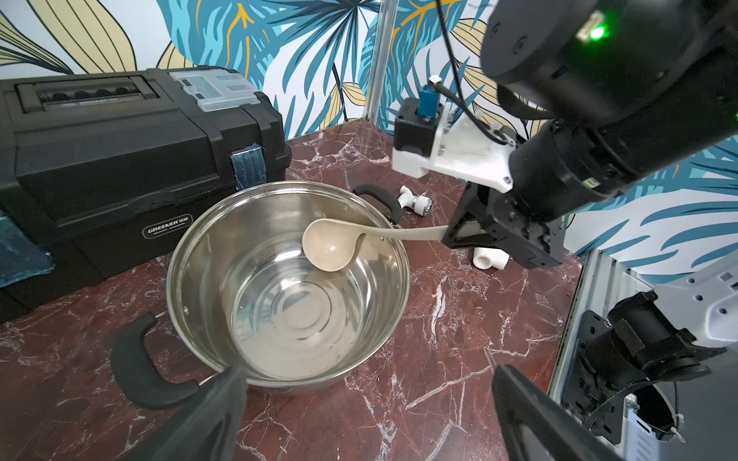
The shiny steel pot near column 275, row 317 sits on which side of the fingers, left or right? left
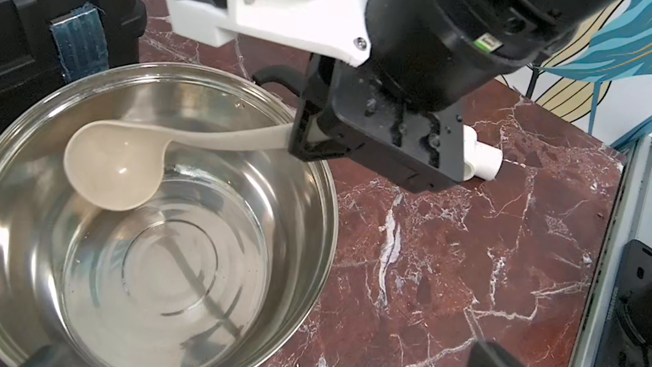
The bowl near column 172, row 289 sits on which side of the fingers, left or right? left
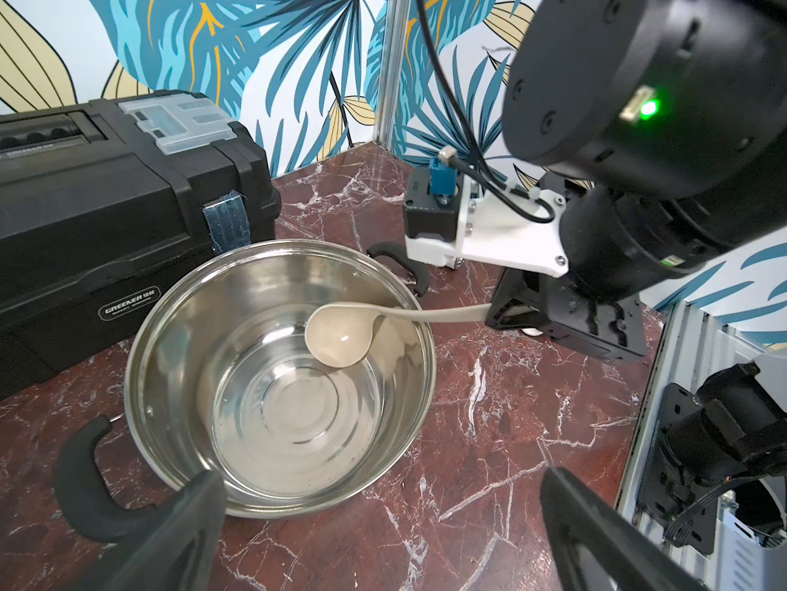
The spoon near column 338, row 331 sits on which side of the fingers, left or right? left
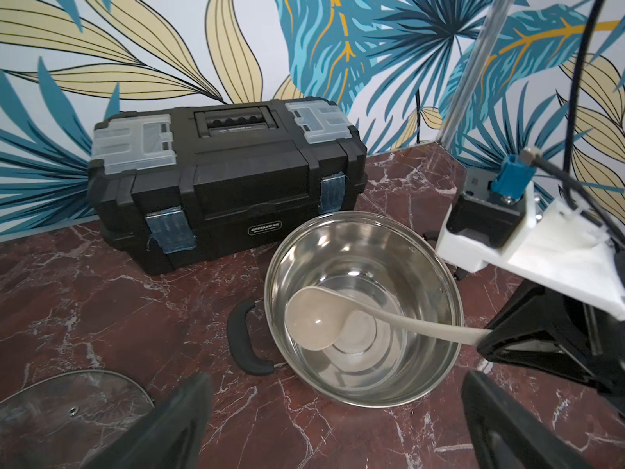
The spoon near column 319, row 310 sits on which side of the fingers, left or right? left
